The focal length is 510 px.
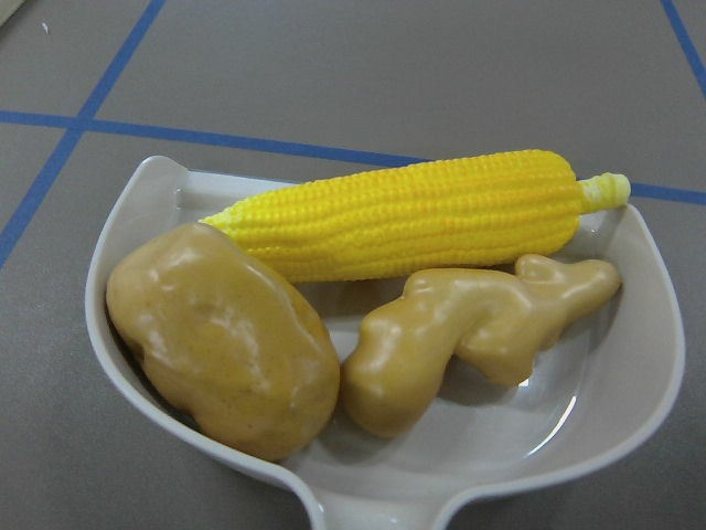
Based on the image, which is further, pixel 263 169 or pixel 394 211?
pixel 263 169

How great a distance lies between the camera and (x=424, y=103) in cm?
32.8

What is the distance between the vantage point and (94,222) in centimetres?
26.3

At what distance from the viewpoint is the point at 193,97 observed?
12.64 inches

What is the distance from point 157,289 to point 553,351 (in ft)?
0.559

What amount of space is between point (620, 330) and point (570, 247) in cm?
5.1

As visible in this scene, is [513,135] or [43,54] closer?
[513,135]

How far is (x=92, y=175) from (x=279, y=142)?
0.104 m

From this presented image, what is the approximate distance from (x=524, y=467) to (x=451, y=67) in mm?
262

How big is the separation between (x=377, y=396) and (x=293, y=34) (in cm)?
28.2

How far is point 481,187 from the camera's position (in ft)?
0.714

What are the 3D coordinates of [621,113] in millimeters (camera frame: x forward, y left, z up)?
(333, -174, 101)

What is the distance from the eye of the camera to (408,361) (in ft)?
0.628

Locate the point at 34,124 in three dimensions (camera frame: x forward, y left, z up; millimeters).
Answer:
(302, 188, 85)

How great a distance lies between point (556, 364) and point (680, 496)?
2.61 inches

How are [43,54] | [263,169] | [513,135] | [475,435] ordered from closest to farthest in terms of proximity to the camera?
[475,435] → [263,169] → [513,135] → [43,54]

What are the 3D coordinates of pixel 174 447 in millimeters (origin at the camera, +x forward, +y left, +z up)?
(201, 70, -71)

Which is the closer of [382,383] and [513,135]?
[382,383]

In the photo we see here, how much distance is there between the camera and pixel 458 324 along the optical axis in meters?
0.204

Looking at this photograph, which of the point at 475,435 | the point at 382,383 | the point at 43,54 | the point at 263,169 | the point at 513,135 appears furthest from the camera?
the point at 43,54

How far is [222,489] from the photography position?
0.634 feet

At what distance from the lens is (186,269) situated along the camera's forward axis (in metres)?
0.165

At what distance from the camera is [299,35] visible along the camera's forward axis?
14.33 inches
